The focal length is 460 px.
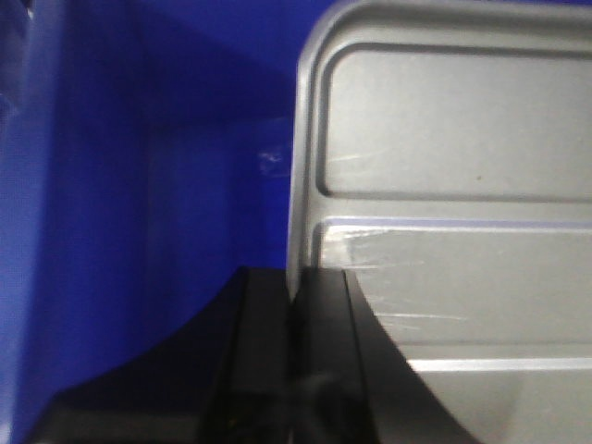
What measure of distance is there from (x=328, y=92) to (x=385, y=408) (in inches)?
3.33

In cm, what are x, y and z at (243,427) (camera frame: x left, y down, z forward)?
(0.7, 3.5, 7.2)

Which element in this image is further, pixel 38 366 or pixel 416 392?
pixel 38 366

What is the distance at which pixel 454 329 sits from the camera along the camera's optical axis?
13.4 cm

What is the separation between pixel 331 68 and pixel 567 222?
81 mm

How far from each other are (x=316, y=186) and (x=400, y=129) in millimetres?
28

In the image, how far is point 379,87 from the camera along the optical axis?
0.406 feet

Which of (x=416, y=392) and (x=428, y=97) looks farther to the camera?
(x=428, y=97)

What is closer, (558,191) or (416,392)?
(416,392)

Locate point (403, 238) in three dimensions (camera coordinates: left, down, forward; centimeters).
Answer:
(-3.3, 1.0, 12.8)

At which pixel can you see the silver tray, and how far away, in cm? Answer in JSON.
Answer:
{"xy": [444, 185], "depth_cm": 12.8}

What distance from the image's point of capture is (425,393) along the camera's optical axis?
0.07m

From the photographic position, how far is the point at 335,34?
4.70 inches

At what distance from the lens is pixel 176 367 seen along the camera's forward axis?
6.7 centimetres

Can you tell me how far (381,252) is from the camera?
0.420 ft

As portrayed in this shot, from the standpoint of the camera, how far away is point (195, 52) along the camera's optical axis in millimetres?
332

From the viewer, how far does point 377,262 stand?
128 millimetres
